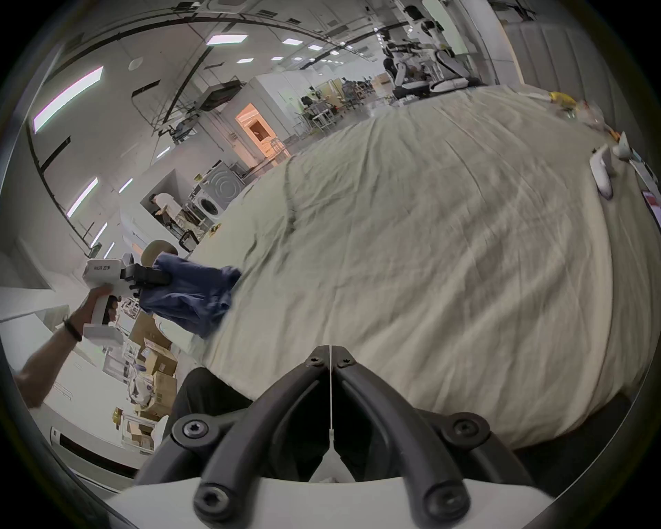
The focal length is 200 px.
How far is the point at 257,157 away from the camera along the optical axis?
6106mm

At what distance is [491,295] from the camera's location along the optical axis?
136 millimetres

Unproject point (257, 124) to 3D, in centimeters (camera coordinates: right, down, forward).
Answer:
(-252.6, -483.2, 530.1)

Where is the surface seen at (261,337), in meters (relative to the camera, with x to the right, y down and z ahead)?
(-0.098, 0.103, 0.255)

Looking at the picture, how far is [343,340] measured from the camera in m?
0.193

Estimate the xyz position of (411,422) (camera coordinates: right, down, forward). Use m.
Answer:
(0.026, 0.051, 0.046)

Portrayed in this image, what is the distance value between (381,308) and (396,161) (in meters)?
0.323

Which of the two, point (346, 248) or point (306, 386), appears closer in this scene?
point (306, 386)

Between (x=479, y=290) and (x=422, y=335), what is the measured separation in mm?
69

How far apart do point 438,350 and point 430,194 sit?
0.218 m

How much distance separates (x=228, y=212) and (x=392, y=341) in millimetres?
1125

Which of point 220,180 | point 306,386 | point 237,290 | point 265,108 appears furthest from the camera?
point 265,108

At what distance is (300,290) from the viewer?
271mm

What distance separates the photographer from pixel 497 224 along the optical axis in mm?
168

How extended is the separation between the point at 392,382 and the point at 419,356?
32 millimetres

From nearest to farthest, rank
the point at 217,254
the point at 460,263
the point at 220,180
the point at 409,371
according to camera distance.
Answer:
the point at 409,371 → the point at 460,263 → the point at 217,254 → the point at 220,180

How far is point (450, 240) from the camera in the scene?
0.193m

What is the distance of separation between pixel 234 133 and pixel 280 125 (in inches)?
73.84

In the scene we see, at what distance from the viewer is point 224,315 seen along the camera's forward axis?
33.7cm

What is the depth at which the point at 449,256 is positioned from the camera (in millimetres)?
184

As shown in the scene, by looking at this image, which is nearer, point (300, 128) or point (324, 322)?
point (324, 322)

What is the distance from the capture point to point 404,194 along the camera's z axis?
28.3 cm

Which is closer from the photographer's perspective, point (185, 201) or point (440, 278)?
point (440, 278)
